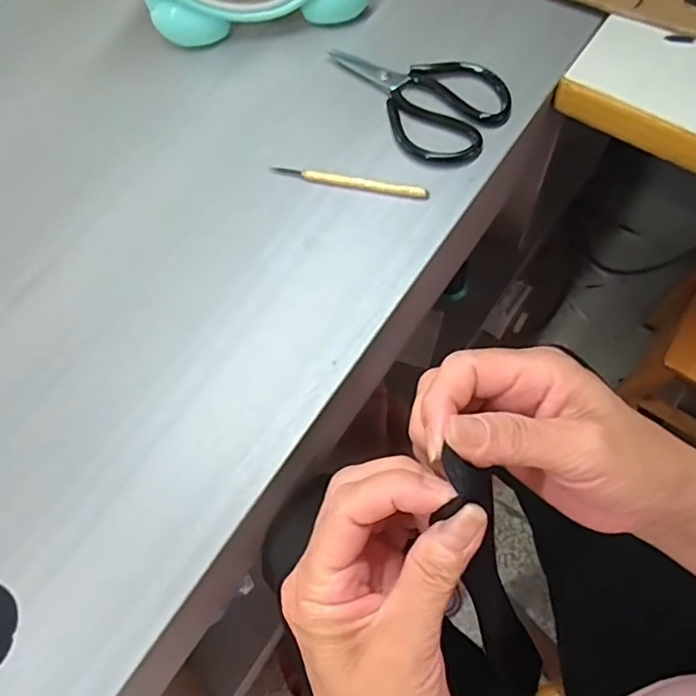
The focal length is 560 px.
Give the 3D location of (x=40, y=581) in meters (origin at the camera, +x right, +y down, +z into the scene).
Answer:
(-0.227, 0.172, 0.415)

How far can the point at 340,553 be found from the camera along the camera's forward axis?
0.721 feet

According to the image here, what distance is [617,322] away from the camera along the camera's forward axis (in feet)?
3.874

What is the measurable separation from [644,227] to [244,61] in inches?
40.08

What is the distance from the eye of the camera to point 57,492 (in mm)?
437

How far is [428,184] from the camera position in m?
0.500

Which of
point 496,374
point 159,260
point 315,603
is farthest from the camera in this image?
point 159,260

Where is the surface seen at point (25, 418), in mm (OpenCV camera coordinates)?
(-262, 58, 458)

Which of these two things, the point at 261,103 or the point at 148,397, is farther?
the point at 261,103

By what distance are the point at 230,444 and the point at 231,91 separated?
34.5 cm

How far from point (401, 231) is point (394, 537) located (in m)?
0.292

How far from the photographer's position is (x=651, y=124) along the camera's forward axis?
1.598 ft

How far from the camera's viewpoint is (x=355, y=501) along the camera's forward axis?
216mm

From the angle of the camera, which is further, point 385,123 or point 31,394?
point 385,123

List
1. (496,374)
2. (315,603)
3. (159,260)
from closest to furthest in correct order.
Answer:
(315,603) < (496,374) < (159,260)

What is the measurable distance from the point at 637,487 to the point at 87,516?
0.379 metres

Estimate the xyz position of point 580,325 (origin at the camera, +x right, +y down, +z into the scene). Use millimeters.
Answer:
(502, -49, 1217)

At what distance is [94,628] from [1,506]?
0.123m

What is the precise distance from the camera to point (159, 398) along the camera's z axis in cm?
45.9

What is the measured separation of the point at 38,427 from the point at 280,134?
0.331m

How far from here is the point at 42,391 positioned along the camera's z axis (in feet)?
1.517

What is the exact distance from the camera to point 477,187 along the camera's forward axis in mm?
487

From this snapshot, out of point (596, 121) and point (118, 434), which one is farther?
point (596, 121)
